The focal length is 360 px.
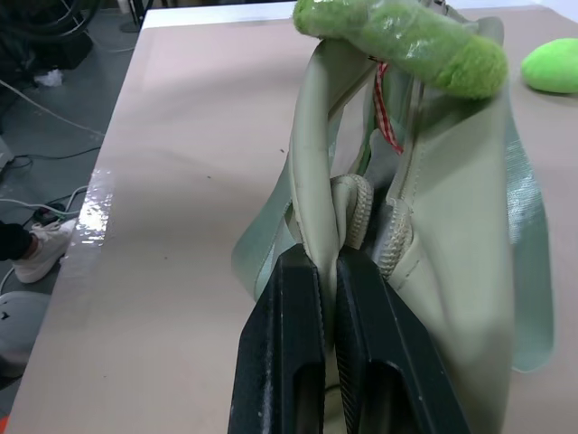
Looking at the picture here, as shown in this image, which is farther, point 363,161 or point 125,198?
point 125,198

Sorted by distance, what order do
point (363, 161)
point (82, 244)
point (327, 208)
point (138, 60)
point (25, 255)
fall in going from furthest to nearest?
point (25, 255) > point (138, 60) > point (82, 244) > point (363, 161) > point (327, 208)

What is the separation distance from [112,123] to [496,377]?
44.5 cm

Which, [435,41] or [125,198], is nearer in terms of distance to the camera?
[435,41]

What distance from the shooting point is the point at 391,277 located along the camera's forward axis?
0.097 m

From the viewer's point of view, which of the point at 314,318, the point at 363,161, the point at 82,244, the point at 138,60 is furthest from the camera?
the point at 138,60

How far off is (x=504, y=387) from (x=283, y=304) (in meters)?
0.053

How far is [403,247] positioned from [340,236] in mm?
22

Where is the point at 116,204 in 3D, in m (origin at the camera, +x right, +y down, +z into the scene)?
(-0.152, -0.011, 0.321)

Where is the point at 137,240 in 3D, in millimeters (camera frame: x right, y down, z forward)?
(-120, 20, 291)

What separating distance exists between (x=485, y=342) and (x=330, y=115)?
0.077 meters

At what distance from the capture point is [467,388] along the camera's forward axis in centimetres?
7.3

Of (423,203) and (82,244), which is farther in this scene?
(82,244)

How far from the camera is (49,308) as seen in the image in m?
0.251

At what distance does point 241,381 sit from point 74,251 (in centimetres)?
27.6

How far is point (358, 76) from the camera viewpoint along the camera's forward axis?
0.393ft

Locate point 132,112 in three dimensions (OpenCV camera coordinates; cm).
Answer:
(-18.4, -12.6, 43.0)

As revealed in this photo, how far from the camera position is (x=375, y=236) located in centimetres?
10.3

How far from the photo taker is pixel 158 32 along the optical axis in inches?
24.22

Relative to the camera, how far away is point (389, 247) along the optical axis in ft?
0.323

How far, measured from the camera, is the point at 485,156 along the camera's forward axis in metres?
0.097

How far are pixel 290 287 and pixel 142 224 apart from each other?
0.859 ft

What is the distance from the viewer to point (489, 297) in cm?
7.7
